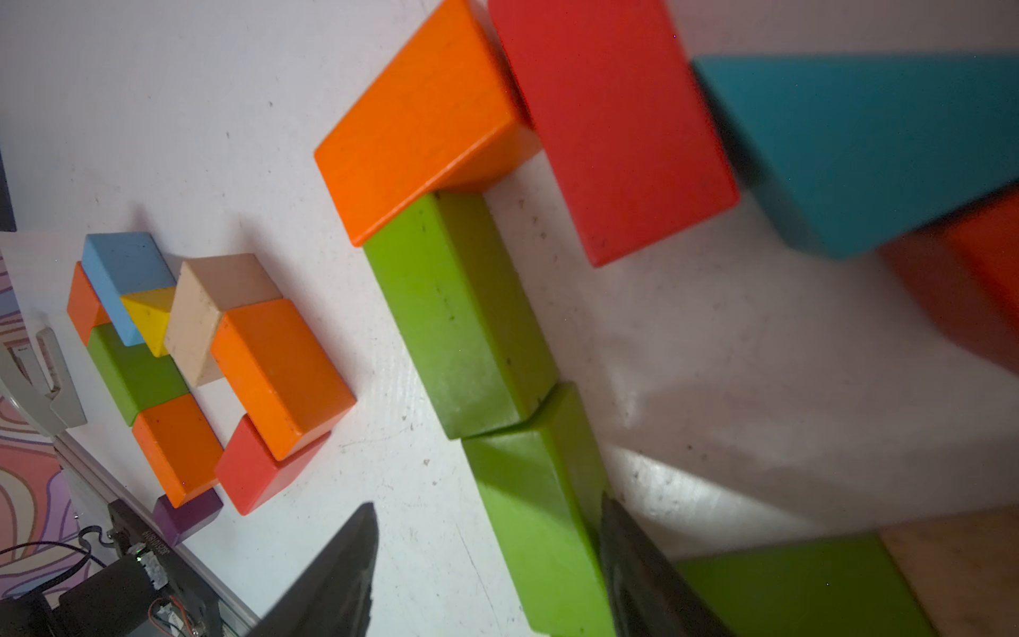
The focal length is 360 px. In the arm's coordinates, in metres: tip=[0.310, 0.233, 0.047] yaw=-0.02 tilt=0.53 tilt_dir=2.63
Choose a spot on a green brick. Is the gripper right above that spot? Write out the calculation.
Green brick: at (544, 528)
Spot straight below the gripper: (512, 495)
Gap right in the image ≈ 0.010 m
Gap up in the image ≈ -0.007 m
Image right, in the arm's axes = (cos(yaw), sin(yaw)) = (cos(-0.02), sin(-0.02)) = (1.000, -0.020)
Image up, in the arm's axes = (-sin(yaw), cos(yaw)) = (0.020, 1.000)
Move = gap right × image right + gap up × image up = 0.010 × (1.000, -0.020) + (-0.007) × (0.020, 1.000) = (0.010, -0.007) m
New position = tip + move = (0.310, 0.233) + (0.010, -0.007) = (0.320, 0.226) m
Distance to move = √(0.010² + (-0.007)²) = 0.012 m
Lined up (within 0.02 m)? 0.012 < 0.02, so yes
